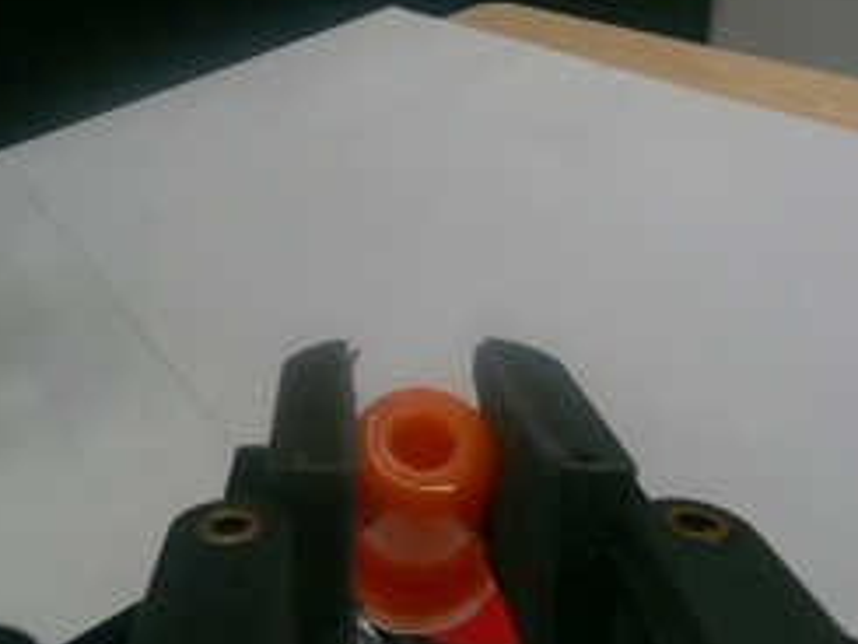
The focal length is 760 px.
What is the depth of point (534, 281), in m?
0.278
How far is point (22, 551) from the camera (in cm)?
21.7
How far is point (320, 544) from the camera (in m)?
0.076
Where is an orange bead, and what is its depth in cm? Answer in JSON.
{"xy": [425, 442], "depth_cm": 9.5}
